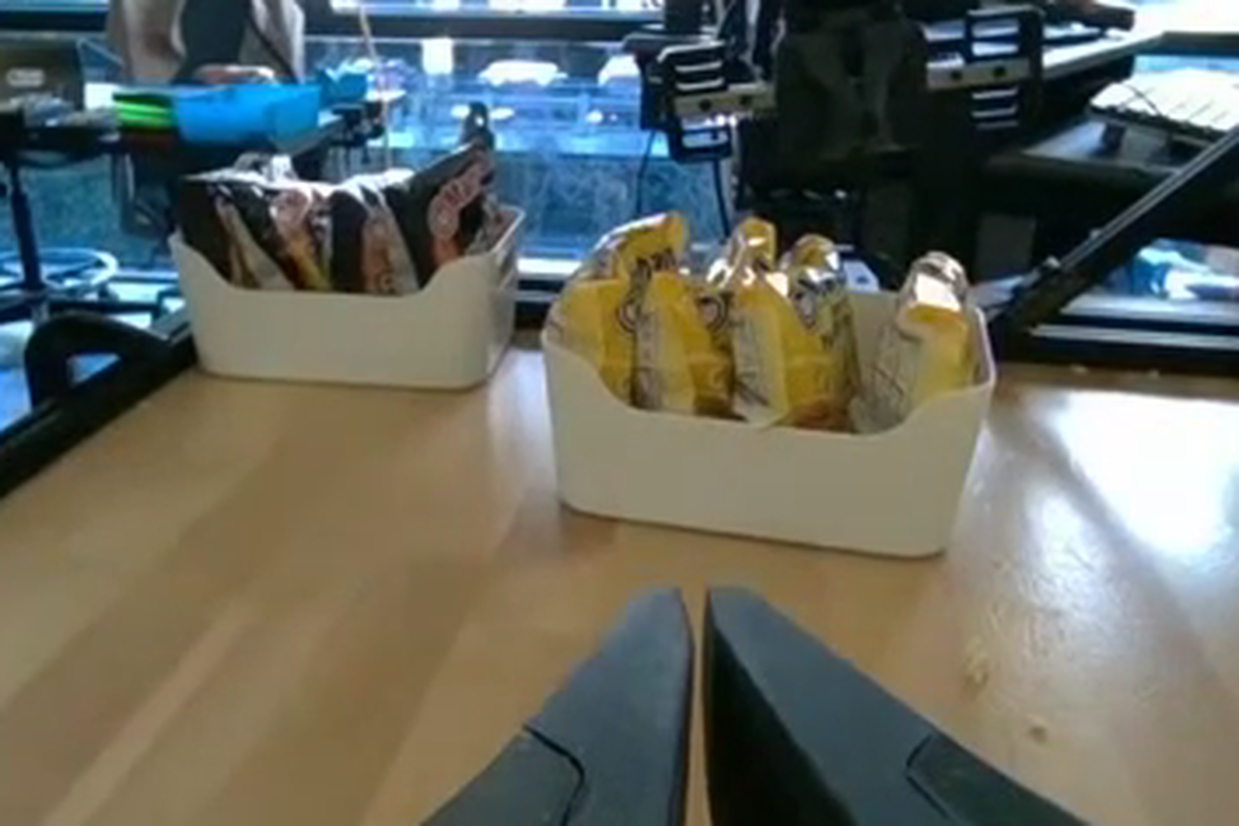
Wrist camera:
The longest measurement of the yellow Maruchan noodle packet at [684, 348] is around 0.06 meters.
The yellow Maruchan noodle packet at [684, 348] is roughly 0.04 meters across.
